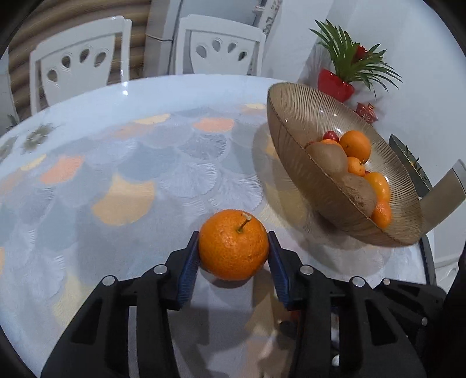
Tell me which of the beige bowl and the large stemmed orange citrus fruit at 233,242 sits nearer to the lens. The large stemmed orange citrus fruit sits closer.
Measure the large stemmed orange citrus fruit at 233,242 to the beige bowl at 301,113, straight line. 0.235 metres
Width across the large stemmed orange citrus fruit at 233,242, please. 0.041 metres or so.
